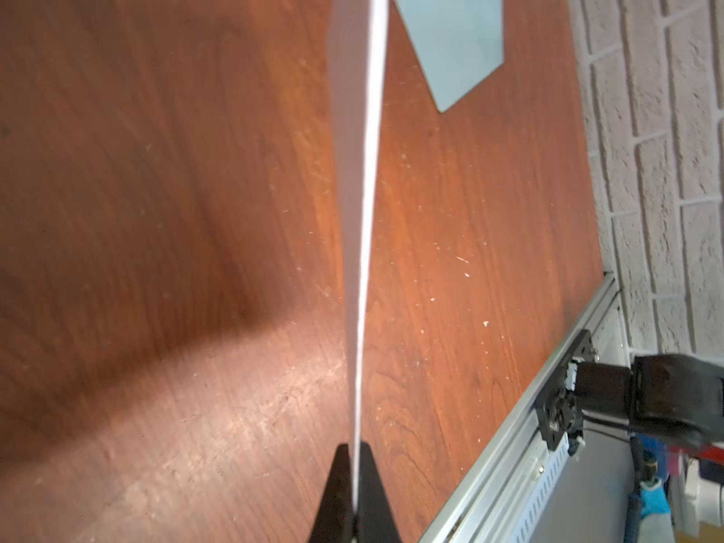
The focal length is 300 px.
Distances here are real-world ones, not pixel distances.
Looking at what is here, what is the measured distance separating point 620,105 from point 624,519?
0.726m

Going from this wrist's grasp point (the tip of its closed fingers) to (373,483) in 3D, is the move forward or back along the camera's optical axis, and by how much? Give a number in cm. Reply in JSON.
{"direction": "back", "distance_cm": 1.9}

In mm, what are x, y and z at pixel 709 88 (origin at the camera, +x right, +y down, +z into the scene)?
(513, -252, 477)

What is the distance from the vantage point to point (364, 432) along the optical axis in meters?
0.208

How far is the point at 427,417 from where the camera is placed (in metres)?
0.252

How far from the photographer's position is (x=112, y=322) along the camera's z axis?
127 millimetres

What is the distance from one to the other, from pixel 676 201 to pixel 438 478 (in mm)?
611

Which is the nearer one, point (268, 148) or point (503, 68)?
point (268, 148)

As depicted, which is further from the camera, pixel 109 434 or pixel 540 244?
pixel 540 244

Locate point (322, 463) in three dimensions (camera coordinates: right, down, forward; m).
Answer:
(-0.025, 0.113, 0.187)

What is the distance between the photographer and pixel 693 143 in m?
0.503

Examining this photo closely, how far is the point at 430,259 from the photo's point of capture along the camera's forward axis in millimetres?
267

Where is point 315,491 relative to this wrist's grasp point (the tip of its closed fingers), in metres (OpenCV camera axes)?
(-0.025, 0.072, 0.090)

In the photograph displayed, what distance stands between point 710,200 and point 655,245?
0.302 feet

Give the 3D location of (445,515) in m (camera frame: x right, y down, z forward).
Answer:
(0.074, 0.201, 0.263)

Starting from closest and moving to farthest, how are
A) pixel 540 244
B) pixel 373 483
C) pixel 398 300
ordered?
pixel 373 483, pixel 398 300, pixel 540 244

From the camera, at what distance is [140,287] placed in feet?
0.442

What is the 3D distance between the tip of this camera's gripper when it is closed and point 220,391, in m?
0.092

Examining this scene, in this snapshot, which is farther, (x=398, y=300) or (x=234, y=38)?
(x=398, y=300)

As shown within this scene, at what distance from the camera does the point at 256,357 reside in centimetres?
16.5

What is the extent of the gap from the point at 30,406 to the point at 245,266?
0.096m

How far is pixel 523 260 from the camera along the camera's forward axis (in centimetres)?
38.5

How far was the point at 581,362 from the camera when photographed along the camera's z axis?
16.77 inches

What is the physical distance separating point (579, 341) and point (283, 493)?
1.564 ft

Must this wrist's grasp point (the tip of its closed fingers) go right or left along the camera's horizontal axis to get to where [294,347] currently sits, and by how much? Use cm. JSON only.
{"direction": "left", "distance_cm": 3.7}

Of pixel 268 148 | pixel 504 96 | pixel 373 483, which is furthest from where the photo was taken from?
pixel 504 96

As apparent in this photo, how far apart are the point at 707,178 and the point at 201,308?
0.735 m
